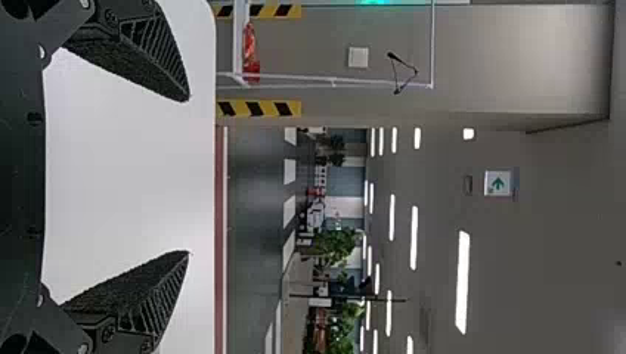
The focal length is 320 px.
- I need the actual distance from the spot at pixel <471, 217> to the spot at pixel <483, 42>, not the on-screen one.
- 246.5 cm.
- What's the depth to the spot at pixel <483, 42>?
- 197.8 cm.
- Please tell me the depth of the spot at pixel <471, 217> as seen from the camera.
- 385.8 cm.
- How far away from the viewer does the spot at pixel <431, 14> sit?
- 192.2 cm.
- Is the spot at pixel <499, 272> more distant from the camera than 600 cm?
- No.
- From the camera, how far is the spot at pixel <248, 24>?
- 186.0 cm.
